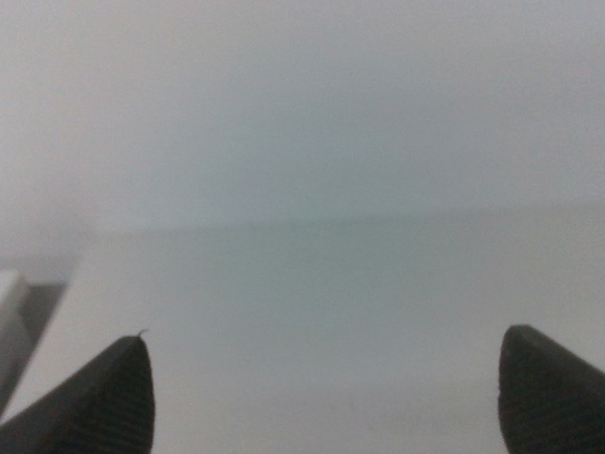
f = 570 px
<question>What distance is the spot at pixel [57, 170] from the camera at? Report lengths in inches. Format: JSON</question>
<answer>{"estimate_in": 24.6}</answer>
<question>In this picture, how far from the camera is the spot at pixel [35, 285]? Report lengths in inches. Format: JSON</question>
<answer>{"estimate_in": 27.5}</answer>
<question>How far from the camera would you say the spot at pixel [493, 199] is? Report lengths in inches. Format: JSON</question>
<answer>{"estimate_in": 25.4}</answer>
